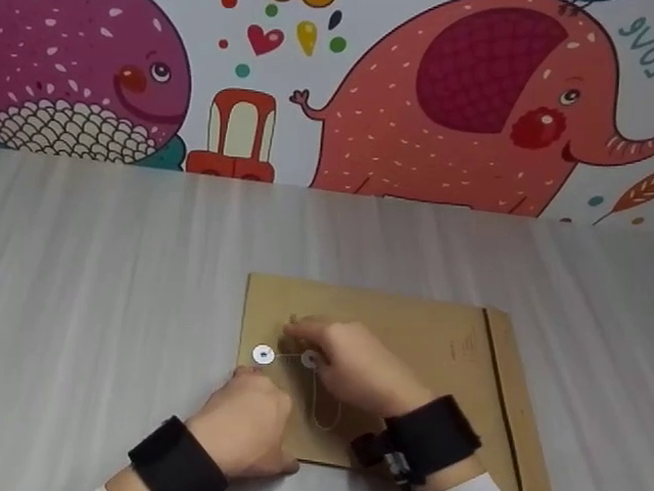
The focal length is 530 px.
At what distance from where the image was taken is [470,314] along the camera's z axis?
72.8 centimetres

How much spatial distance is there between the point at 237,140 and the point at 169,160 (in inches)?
4.45

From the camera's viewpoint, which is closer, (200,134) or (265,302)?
(265,302)

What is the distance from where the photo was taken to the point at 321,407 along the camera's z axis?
0.59 m

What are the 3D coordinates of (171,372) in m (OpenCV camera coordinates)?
(-0.174, 0.143, 0.578)

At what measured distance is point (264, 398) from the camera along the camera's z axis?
0.49 meters

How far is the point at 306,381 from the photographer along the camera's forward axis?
0.60 meters

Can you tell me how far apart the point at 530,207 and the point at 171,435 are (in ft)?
2.19

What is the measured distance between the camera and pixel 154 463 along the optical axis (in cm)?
40.7

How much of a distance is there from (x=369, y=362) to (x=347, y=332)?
39 mm

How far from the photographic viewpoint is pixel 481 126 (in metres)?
0.78

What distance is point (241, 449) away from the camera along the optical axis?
0.44 m

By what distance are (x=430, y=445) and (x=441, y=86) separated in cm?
45.6

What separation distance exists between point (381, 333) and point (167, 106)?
420mm

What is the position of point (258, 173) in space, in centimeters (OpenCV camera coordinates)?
(-10.4, -11.0, 81.5)

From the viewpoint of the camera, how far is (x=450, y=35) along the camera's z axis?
2.259ft

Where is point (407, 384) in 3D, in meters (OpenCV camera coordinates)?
(0.072, 0.129, 0.514)

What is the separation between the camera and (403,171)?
0.83 meters

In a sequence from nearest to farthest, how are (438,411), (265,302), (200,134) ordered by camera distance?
(438,411) < (265,302) < (200,134)

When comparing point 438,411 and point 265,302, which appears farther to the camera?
point 265,302

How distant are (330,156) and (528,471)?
0.46 meters

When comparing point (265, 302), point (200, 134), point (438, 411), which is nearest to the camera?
point (438, 411)
